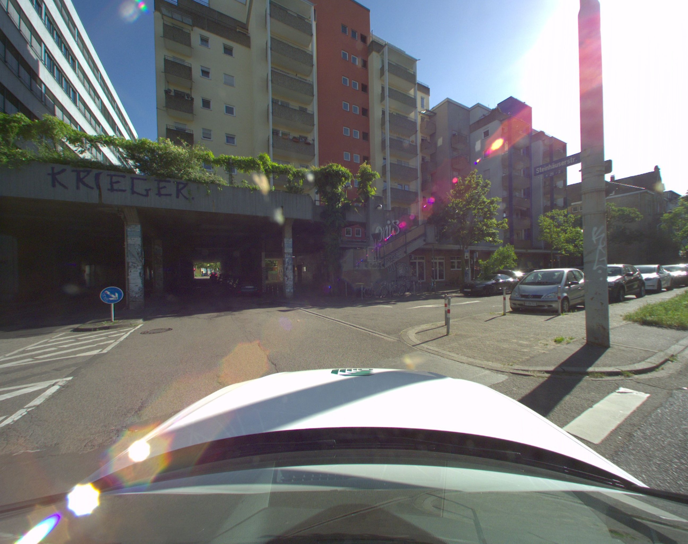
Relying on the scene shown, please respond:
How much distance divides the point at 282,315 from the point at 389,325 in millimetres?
4723

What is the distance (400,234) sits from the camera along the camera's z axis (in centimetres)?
1887

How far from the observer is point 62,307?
54.4ft

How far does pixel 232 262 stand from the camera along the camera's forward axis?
147ft

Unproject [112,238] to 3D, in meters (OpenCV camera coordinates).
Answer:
(-20.00, -2.64, 21.76)

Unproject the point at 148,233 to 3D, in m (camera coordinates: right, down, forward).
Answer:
(-11.95, -2.19, 15.38)

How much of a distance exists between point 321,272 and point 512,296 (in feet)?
58.7

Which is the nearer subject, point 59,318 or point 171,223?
point 59,318

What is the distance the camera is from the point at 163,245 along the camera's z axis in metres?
20.1

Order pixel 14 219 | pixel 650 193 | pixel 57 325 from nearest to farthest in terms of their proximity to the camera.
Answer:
1. pixel 57 325
2. pixel 14 219
3. pixel 650 193

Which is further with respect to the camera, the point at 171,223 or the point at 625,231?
the point at 625,231

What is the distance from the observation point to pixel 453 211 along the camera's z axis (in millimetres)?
22559

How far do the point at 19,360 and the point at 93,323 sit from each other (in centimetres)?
491

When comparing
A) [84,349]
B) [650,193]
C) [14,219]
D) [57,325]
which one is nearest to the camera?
[84,349]

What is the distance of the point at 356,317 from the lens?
371 inches

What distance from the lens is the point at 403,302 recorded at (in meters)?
13.8

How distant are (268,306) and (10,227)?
17797 mm

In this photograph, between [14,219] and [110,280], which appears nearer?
[14,219]

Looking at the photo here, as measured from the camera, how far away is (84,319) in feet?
37.4

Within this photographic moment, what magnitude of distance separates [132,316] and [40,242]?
18.5m

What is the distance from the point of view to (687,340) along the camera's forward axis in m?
5.13

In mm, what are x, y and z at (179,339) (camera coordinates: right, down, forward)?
(-4532, 1813, 6872)

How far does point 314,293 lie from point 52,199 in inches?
543
